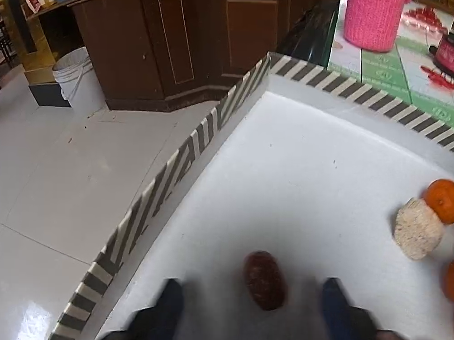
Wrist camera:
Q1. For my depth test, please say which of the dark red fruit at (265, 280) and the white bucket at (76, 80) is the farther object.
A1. The white bucket

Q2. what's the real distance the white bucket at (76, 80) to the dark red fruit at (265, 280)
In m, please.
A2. 1.70 meters

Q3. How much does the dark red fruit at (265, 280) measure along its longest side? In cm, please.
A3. 3 centimeters

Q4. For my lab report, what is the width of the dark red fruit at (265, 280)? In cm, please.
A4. 2 centimeters

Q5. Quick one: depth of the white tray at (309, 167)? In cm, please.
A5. 18 centimeters

